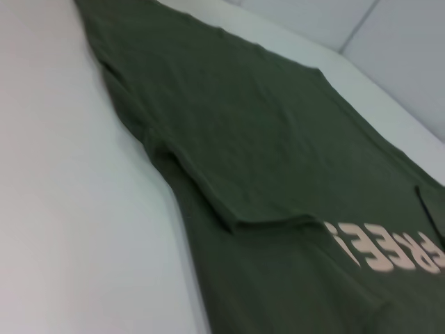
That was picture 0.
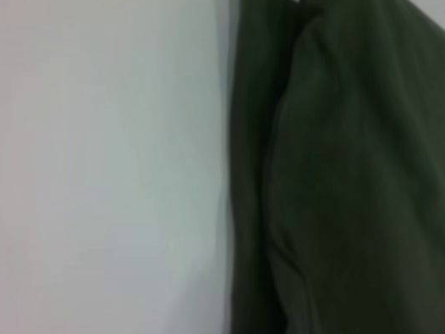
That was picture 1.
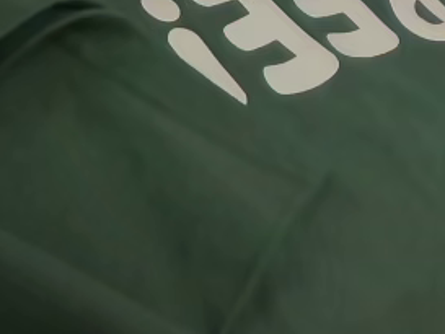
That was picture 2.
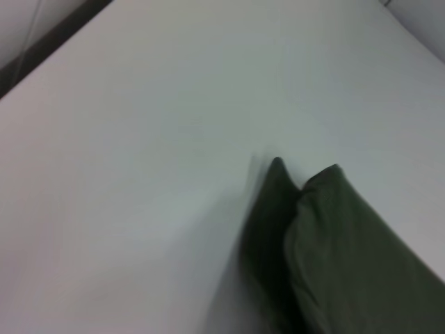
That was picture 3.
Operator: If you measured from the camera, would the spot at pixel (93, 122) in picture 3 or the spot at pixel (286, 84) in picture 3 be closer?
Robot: the spot at pixel (93, 122) in picture 3
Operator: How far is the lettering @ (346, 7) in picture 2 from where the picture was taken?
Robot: 361mm
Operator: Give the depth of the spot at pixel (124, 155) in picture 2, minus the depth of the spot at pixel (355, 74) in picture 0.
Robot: -849mm
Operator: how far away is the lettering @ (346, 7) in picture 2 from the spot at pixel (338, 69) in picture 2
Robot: 38mm
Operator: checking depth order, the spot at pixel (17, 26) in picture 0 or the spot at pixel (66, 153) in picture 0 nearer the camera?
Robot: the spot at pixel (66, 153) in picture 0
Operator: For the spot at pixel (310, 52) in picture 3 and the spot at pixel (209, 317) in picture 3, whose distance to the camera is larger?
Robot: the spot at pixel (310, 52) in picture 3
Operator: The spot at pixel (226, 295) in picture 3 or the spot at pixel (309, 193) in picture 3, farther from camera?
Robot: the spot at pixel (309, 193) in picture 3
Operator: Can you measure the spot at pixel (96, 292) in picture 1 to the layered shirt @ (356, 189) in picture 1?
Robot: 123mm
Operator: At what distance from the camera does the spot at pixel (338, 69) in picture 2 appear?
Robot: 333mm
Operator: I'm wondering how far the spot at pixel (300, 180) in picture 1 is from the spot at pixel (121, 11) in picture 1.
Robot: 109mm
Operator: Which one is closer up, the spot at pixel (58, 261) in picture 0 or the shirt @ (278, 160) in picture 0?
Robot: the spot at pixel (58, 261) in picture 0
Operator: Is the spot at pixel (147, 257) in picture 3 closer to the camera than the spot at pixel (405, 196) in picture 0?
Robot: yes
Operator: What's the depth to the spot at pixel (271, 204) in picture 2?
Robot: 275mm
